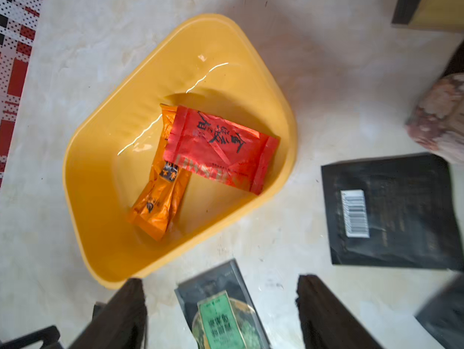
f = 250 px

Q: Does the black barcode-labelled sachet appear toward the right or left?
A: right
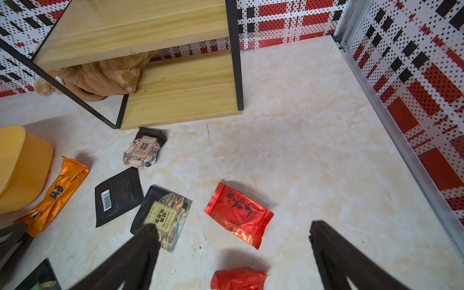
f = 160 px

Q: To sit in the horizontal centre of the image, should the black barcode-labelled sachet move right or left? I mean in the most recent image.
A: right
